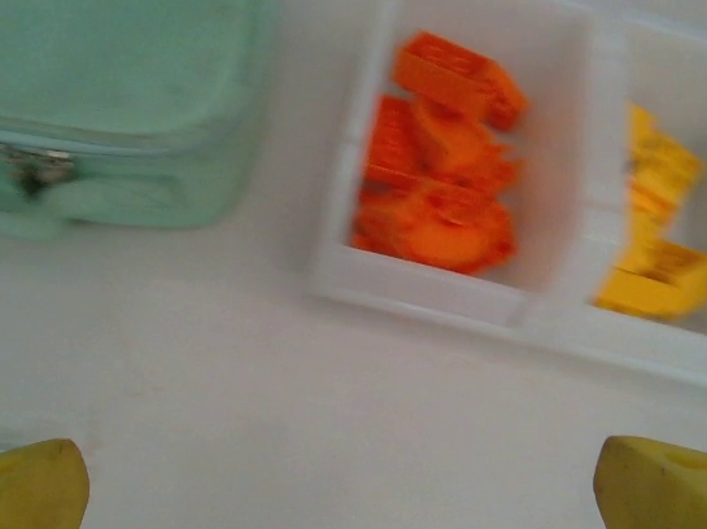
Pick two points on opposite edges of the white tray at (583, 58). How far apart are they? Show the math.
True size ≈ 18.1 cm
Edges: (524, 341), (602, 7)
Apparent size = sqrt((602 - 524)^2 + (341 - 7)^2) = 343 px
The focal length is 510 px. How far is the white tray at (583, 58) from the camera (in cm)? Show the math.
Distance from the camera = focal length * true size / apparent size = 510 * 18.1 / 343 = 26.9 cm
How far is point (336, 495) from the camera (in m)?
0.250
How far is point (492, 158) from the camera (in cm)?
29.3
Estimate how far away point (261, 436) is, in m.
0.254
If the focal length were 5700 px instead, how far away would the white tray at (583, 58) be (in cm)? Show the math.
Distance from the camera = focal length * true size / apparent size = 5700 * 18.1 / 343 = 300.8 cm
